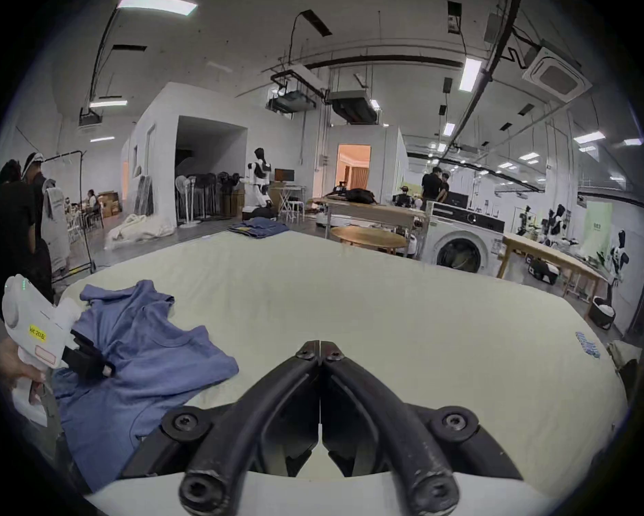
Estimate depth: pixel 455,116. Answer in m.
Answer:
Approx. 5.426 meters.
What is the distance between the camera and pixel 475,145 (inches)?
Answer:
Approx. 215.4 inches.
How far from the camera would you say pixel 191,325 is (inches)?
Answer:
Approx. 12.4 inches.
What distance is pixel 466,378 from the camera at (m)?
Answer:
Approx. 0.240 meters.
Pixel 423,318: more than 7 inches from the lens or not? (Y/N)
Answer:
Y.
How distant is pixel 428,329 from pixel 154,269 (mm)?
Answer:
Approx. 808 millimeters.
